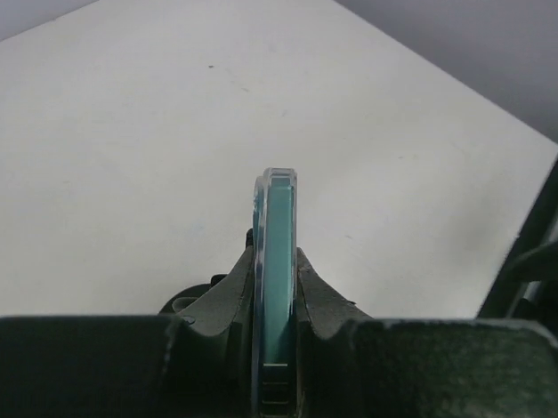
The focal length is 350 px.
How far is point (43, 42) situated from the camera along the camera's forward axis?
479mm

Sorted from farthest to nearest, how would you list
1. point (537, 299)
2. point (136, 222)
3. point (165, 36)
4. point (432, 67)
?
point (432, 67) > point (165, 36) > point (537, 299) > point (136, 222)

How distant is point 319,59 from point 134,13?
0.288m

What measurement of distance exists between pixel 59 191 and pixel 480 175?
53.2cm

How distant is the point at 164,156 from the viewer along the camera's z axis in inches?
16.69

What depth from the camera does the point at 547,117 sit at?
23.22 inches

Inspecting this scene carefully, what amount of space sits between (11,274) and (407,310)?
0.409m

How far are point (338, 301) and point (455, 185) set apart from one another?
442mm

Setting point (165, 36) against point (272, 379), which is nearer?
point (272, 379)

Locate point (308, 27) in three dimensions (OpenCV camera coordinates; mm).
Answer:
(48, -297, 571)

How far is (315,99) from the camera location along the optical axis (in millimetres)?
501

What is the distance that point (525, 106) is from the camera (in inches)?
23.62

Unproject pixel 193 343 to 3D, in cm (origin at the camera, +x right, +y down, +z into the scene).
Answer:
(-1.1, 1.7, 4.3)

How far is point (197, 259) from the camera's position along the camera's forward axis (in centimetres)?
37.2

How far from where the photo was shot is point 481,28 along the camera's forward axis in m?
0.577

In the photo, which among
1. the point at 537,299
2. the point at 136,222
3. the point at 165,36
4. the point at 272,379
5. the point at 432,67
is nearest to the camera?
the point at 272,379

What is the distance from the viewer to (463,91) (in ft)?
1.817

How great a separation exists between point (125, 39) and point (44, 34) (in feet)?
0.351

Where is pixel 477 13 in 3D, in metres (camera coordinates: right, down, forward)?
(0.323, -0.318, 0.568)

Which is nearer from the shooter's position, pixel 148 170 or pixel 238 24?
pixel 148 170

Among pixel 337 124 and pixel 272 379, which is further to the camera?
pixel 337 124

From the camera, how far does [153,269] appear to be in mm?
361

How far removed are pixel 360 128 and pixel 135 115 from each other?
0.300m
